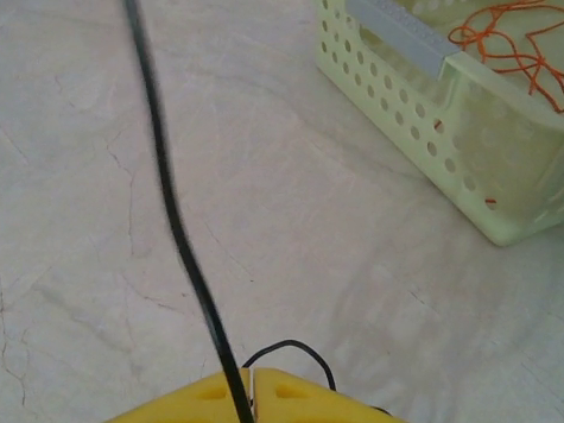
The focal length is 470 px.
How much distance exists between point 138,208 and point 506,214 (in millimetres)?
188

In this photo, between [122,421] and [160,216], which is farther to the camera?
[160,216]

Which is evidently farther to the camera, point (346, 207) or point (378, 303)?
point (346, 207)

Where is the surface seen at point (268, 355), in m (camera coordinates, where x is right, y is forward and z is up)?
(-0.006, 0.202, -0.063)

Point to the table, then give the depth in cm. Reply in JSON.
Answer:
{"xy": [13, 240], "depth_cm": 24.1}

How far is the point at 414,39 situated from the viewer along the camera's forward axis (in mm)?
218

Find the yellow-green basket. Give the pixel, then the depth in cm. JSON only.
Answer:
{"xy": [405, 98], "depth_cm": 26.0}

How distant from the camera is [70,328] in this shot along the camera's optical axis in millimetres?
209

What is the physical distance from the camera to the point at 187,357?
20.1cm

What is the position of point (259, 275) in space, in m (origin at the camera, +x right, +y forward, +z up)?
(-0.011, 0.230, -0.031)

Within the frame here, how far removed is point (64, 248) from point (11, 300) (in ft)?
0.118

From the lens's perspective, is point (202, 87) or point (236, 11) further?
point (236, 11)

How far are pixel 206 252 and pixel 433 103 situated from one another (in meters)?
0.137

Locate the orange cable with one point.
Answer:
(518, 44)

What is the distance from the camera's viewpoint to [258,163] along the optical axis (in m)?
0.283

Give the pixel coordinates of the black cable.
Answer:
[172,216]

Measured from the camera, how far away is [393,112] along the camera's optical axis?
0.905 feet

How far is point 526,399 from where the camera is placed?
19.3 centimetres

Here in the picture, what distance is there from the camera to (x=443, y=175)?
0.841ft

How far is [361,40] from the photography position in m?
0.276

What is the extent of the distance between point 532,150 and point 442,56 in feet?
0.178
